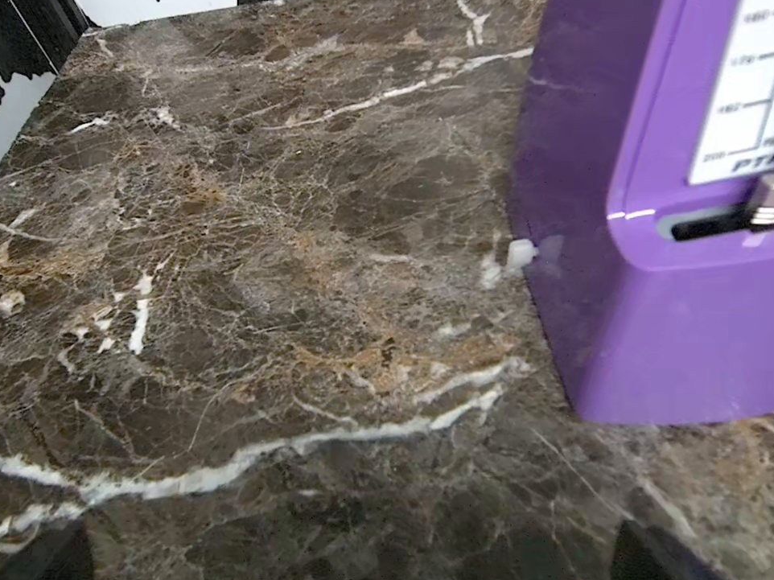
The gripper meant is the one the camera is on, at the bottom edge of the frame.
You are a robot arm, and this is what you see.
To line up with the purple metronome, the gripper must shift right.
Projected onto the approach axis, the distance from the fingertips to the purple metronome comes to 5.7 centimetres.
